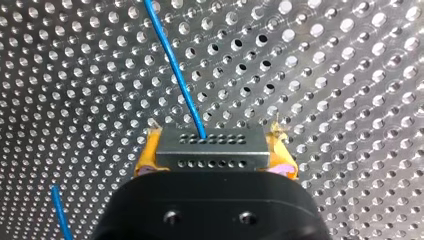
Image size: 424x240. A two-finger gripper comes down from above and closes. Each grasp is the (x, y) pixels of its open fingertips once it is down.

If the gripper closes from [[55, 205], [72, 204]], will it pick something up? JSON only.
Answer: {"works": true}

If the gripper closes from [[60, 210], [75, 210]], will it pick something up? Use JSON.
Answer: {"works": true}

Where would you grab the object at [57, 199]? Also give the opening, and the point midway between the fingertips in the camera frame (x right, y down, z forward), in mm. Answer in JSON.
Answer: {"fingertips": [[45, 201], [79, 203]], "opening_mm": 57, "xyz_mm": [-195, 104, 394]}

